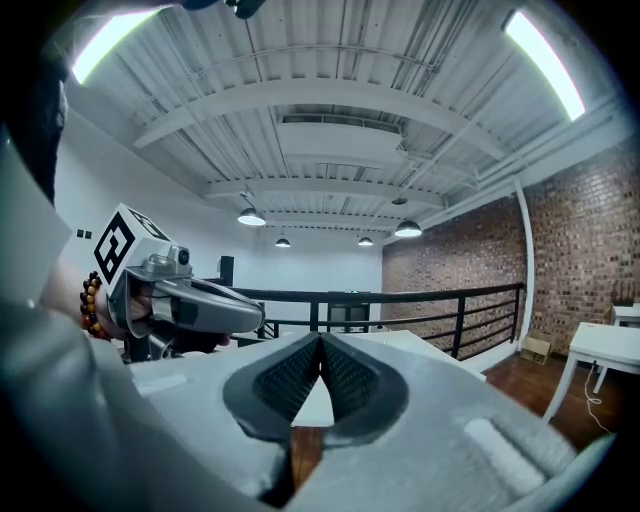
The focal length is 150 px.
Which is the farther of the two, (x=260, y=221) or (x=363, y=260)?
(x=363, y=260)

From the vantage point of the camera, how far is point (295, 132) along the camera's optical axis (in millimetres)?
1413

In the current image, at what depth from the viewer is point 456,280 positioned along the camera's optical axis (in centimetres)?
260.2

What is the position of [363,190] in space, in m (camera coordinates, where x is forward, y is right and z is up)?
(2.783, 0.836, 1.316)

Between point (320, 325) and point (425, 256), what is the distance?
4.018 metres

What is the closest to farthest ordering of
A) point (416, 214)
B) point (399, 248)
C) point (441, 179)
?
point (441, 179) < point (416, 214) < point (399, 248)

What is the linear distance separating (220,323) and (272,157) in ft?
9.423

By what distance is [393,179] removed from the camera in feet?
8.679

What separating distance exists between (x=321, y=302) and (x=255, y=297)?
47.8 centimetres

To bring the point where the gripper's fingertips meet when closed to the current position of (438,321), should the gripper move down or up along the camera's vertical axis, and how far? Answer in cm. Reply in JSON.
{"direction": "down", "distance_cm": 152.1}

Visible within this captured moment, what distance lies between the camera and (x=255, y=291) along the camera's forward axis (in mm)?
1023

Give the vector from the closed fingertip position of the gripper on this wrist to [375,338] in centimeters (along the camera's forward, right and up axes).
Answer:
(66.4, 31.6, -41.1)

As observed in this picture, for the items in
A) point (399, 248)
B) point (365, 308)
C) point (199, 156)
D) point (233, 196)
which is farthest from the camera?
point (365, 308)

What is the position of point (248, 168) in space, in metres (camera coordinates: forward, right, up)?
(2.466, -1.381, 1.684)

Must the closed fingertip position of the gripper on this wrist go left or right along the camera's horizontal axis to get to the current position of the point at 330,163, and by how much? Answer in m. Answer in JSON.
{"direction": "right", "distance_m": 0.137}

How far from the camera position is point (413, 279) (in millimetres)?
4255

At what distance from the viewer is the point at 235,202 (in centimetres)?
378.0

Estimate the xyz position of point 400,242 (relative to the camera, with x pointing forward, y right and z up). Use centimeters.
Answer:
(515.3, 291.0, 53.2)

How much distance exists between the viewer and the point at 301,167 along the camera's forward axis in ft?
8.228

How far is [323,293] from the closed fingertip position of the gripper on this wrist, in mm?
971

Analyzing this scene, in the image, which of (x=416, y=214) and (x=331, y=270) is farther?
(x=331, y=270)

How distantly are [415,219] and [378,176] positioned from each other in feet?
8.239

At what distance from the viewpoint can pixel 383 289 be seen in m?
5.618

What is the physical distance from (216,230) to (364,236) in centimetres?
504.8

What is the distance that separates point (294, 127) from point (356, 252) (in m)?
4.988

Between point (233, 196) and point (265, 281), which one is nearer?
point (233, 196)

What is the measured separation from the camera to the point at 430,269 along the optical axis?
3.503 meters
